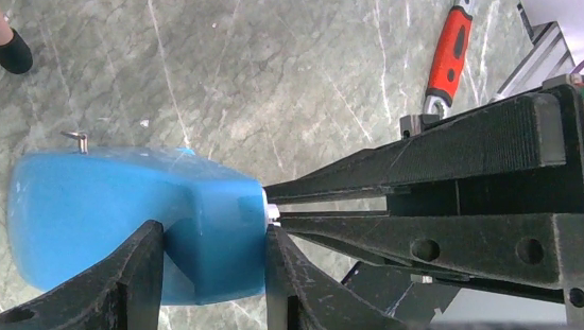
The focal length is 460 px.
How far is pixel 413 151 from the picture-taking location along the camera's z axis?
0.171 m

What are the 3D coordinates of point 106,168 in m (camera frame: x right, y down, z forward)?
(-0.072, 0.001, 0.171)

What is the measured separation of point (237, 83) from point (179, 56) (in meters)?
0.052

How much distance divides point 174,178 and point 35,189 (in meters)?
0.110

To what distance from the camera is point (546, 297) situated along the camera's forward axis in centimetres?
16.3

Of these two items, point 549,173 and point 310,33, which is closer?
point 549,173

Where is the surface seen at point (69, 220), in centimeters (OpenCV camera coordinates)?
(-9.7, 2.4, 18.8)

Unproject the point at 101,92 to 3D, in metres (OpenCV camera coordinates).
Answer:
(-0.133, -0.050, 0.306)

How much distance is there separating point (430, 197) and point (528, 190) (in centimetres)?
4.0

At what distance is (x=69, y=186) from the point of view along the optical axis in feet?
0.614

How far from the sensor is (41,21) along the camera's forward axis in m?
0.284

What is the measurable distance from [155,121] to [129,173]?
0.582ft

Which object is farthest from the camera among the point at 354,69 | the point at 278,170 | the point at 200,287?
the point at 354,69

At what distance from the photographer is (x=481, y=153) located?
0.514 feet

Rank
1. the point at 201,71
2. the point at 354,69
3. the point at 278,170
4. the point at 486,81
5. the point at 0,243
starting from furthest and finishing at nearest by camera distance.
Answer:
the point at 486,81 → the point at 354,69 → the point at 278,170 → the point at 201,71 → the point at 0,243

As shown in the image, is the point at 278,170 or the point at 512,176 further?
the point at 278,170

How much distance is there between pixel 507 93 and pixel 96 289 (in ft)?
1.966

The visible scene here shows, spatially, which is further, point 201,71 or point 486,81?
point 486,81

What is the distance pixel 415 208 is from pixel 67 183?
0.488 ft

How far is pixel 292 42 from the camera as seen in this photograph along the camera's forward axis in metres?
0.404

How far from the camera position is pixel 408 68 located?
491 mm

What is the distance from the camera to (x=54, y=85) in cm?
28.8

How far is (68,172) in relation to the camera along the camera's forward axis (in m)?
0.188
